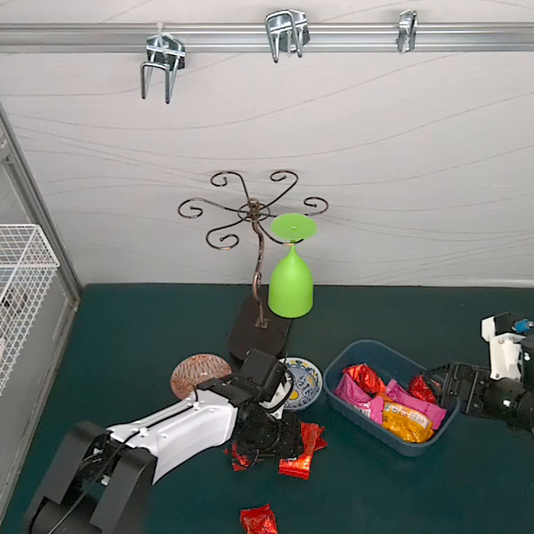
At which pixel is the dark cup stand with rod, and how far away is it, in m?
(259, 334), 1.140 m
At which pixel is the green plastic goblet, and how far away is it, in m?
(290, 283), 0.919 m
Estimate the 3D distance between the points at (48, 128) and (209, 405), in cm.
65.7
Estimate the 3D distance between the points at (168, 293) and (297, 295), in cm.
44.8
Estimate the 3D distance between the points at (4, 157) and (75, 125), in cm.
13.9
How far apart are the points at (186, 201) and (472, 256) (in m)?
0.653
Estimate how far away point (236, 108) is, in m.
0.939
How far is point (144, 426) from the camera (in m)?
0.556
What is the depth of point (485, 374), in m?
0.707
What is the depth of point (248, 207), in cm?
92.3
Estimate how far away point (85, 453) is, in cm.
49.6
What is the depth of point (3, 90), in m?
0.913
